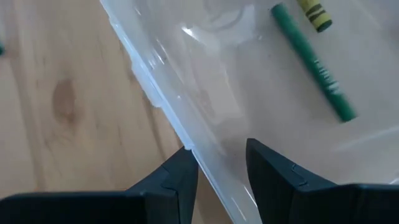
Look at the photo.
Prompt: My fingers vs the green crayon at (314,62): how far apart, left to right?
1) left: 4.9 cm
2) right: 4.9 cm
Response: 2

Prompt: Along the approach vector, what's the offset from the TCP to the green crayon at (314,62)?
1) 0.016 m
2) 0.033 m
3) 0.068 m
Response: 1

